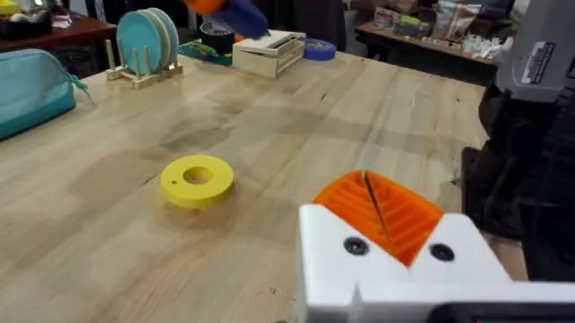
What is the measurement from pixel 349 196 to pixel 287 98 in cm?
54.3

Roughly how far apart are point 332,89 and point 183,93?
0.32 metres

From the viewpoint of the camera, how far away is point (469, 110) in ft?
2.33

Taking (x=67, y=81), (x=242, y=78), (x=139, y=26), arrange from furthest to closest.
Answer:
(x=242, y=78)
(x=139, y=26)
(x=67, y=81)

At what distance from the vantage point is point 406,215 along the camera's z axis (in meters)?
0.14

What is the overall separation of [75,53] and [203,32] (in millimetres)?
1100

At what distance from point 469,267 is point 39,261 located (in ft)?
1.19

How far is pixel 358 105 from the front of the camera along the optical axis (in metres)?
0.67

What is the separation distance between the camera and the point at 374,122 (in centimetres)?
61.9

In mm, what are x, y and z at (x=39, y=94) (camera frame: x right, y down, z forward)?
(-364, -105, 486)

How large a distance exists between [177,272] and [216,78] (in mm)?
492

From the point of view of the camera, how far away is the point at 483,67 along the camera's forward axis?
1.53 meters

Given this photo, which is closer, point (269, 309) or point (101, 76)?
point (269, 309)

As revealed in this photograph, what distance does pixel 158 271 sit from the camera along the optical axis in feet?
1.03

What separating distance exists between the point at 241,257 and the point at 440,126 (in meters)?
0.48

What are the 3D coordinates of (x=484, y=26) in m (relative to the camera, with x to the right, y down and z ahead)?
(0.983, -0.682, 1.609)

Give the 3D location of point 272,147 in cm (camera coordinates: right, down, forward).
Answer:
(-1.9, -2.7, 51.1)

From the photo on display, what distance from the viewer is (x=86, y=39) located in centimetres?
123.0

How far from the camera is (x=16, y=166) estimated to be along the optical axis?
414mm

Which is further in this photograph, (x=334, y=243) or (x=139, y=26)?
(x=139, y=26)

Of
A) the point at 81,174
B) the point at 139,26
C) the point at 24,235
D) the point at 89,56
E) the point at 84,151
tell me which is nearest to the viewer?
the point at 24,235

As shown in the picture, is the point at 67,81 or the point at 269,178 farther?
the point at 67,81

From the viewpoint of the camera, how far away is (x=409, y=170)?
19.67 inches
